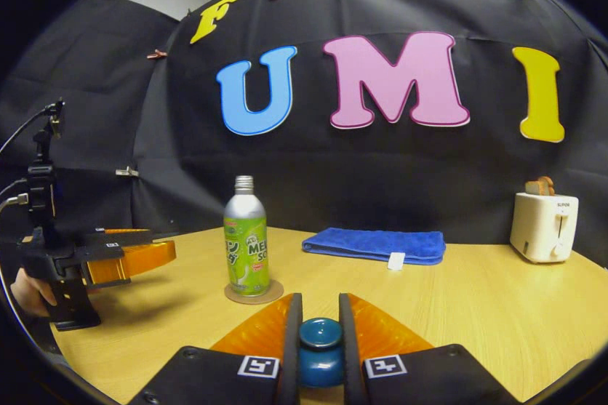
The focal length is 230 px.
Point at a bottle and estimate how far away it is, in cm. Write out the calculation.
Location: (246, 238)
Endpoints: (224, 239), (267, 237)
Size in the image = √((267 - 224)² + (239 - 237)²) = 43 px
True size ≈ 6.4 cm
Depth = focal length · true size / size in the image = 230 · 6.4 / 43 = 34.2 cm
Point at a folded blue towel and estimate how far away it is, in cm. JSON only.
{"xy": [374, 245], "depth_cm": 55.5}
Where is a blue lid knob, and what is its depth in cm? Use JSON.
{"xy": [319, 343], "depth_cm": 8.9}
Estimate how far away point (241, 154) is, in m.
0.794
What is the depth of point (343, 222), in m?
0.721
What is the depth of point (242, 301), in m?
0.296
